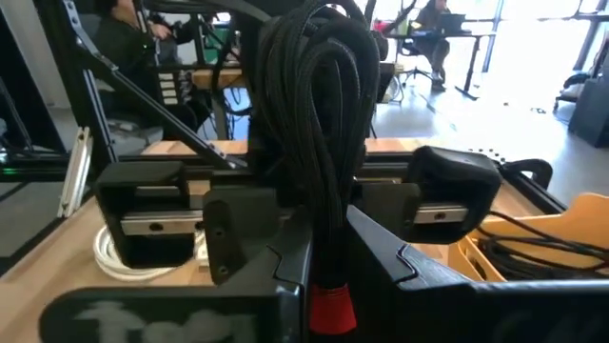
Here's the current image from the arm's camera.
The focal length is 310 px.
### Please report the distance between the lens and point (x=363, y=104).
10.1 centimetres

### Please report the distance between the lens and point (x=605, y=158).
233.5 centimetres

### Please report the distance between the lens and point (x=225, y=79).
144.6 centimetres

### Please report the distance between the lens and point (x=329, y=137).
10.2 centimetres

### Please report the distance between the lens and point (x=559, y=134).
275.1 centimetres

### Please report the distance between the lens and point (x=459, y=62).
398.8 centimetres

